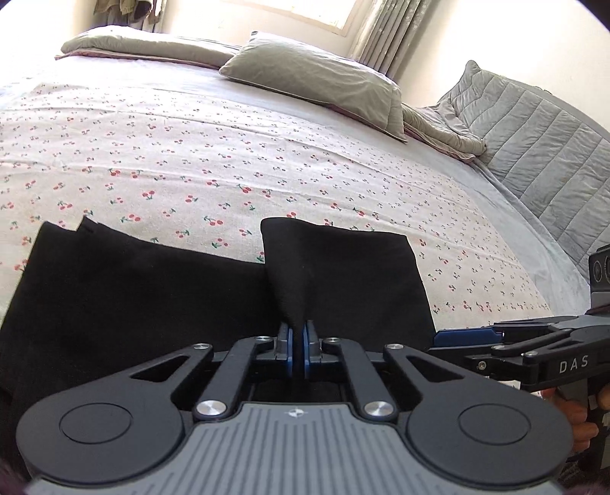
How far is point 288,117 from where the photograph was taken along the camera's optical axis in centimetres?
61.4

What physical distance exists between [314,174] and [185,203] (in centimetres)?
21.7

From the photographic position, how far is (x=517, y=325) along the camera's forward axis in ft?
0.59

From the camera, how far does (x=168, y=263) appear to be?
6.93 inches

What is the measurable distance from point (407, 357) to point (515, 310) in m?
0.44

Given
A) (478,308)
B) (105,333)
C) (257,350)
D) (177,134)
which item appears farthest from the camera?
(177,134)

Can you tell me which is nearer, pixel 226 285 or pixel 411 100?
pixel 226 285

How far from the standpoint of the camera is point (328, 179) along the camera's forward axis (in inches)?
16.56

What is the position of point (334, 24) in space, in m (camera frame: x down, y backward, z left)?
(-2.095, -1.841, -0.345)

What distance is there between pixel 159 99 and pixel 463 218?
0.72 m

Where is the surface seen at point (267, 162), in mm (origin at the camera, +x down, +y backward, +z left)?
(-145, -396, 42)

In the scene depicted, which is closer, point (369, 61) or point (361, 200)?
point (361, 200)

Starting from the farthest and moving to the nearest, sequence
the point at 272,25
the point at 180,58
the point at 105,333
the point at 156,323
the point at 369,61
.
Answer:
the point at 369,61
the point at 272,25
the point at 180,58
the point at 156,323
the point at 105,333

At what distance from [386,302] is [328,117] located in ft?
2.26

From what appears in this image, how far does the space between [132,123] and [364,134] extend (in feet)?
2.07

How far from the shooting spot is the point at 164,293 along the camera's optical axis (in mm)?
166

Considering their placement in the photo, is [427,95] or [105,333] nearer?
[105,333]

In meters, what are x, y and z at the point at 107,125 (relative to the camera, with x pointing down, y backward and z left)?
(-0.214, -0.336, 0.295)

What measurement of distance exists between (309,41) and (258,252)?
8.295 feet

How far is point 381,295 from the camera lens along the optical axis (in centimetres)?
24.4

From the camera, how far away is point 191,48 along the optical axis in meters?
0.81

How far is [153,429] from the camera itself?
0.05 m

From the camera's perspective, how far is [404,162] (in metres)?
0.71
